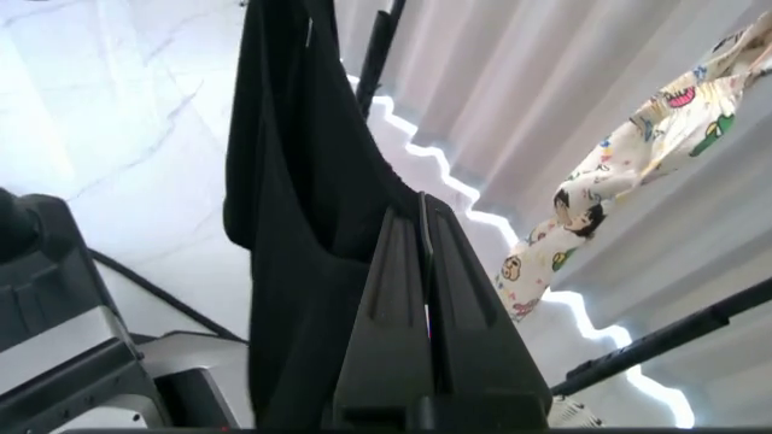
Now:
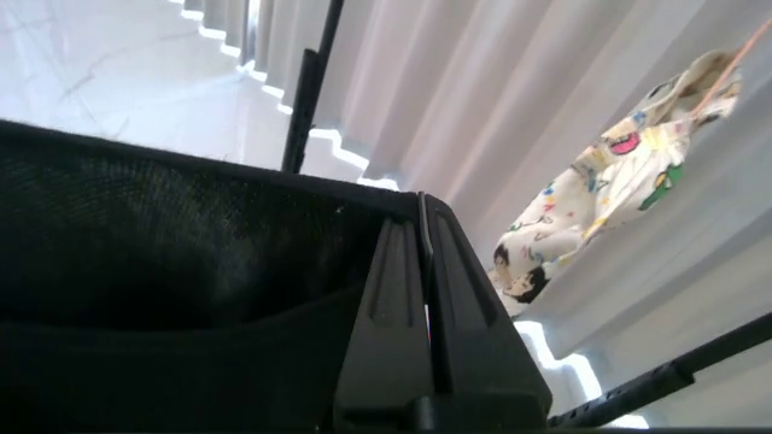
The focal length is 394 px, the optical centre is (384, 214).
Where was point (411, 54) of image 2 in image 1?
[471, 21]
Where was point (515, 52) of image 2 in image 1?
[578, 18]
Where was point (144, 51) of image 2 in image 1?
[213, 17]
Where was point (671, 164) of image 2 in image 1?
[722, 115]
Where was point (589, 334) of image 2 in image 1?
[631, 306]
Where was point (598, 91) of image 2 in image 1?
[663, 58]
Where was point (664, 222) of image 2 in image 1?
[720, 194]
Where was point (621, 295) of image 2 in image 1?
[668, 268]
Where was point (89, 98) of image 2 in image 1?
[167, 60]
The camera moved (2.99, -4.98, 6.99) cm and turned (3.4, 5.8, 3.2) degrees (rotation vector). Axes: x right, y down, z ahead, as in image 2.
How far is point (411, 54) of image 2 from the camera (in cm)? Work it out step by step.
Match in image 1: (471, 21)
Lens distortion: small
Without the rotation = (471, 21) rotated by (-3.4, -5.8, -3.2) degrees = (418, 49)
Parallax in x = 418 − 411 = 7 px, too small to triangulate
Estimated depth ≈ 124.9 cm
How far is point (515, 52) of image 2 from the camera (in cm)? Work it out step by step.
Match in image 1: (578, 18)
Lens distortion: small
Without the rotation = (578, 18) rotated by (-3.4, -5.8, -3.2) degrees = (517, 45)
Parallax in y = 45 − 52 = -7 px, too small to triangulate
Estimated depth ≈ 102.5 cm
